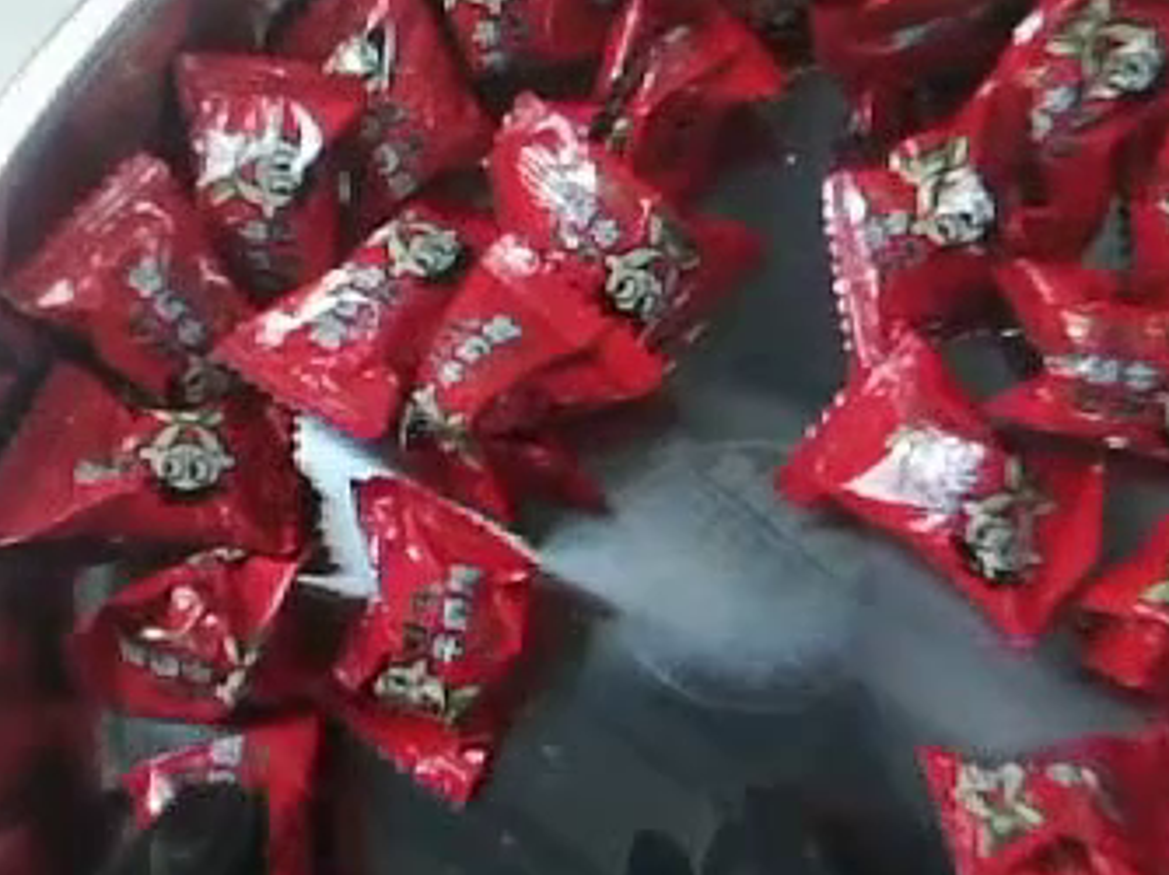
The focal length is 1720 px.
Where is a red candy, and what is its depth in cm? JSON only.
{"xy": [908, 453], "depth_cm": 22.4}
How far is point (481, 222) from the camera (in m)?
0.25
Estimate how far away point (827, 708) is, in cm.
22.9
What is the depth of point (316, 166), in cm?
24.4
